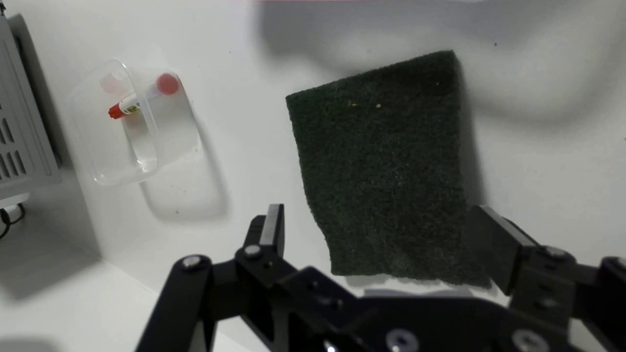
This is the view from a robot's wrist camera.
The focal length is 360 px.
depth of the spot at pixel (x=506, y=163)
(in centimeters) Number only.
=> 20.2
How far is the spot at pixel (x=212, y=153) from me, looking through this camera? (in centimeters) Number only.
=> 35.3
When you look at this picture and think about how far things are from the camera, which would you say is nearer, the spot at pixel (x=280, y=281) or the spot at pixel (x=398, y=233)?
=> spot at pixel (x=280, y=281)
Estimate, in the real 3D scene, the distance from the spot at pixel (x=499, y=101) to the spot at pixel (x=398, y=233). (in centimeters) Number only.
=> 10.1
Need to know if the spot at pixel (x=181, y=114) is further from the camera than the spot at pixel (x=499, y=101). Answer yes or no.
=> yes
Is the spot at pixel (x=506, y=160) more distant from the camera than 9 centimetres? Answer yes or no.
=> yes
What's the straight distance from the spot at pixel (x=212, y=153) over to the spot at pixel (x=181, y=114)? (in centimeters) Number only.
=> 4.7
